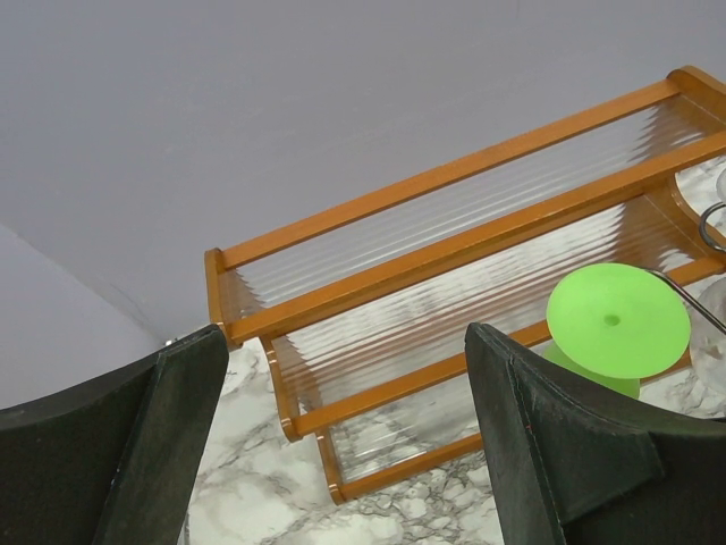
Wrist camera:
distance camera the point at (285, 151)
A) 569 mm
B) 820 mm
A
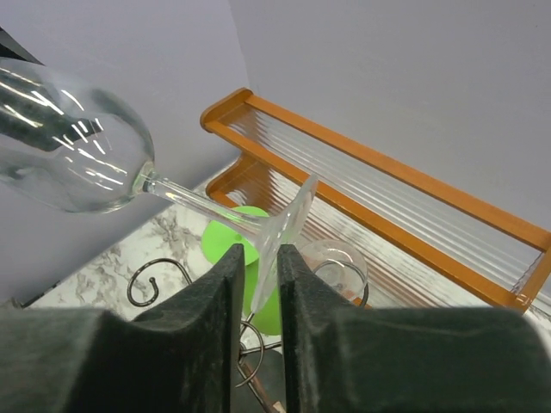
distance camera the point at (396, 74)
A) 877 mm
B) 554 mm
B
